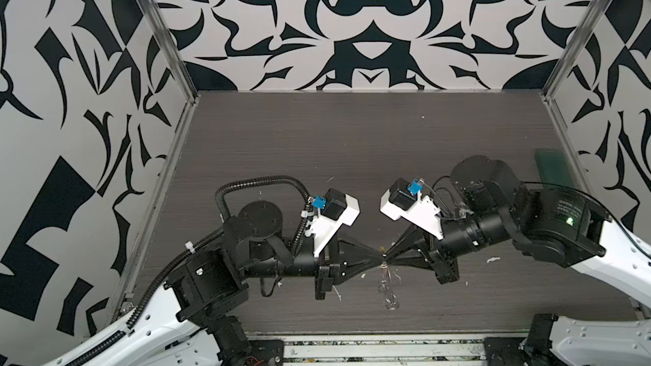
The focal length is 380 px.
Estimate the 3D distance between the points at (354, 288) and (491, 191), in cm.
51.1
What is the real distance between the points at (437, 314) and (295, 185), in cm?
51.9
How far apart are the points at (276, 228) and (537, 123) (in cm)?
100.2
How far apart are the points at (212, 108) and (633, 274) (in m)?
1.149
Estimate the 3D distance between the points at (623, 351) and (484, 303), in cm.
31.6
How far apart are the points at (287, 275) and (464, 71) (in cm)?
91.3
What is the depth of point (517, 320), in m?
0.810
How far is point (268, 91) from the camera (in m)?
1.243
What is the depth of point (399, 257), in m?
0.569
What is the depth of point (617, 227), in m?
0.434
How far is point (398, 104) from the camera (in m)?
1.247
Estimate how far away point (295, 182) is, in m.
0.496
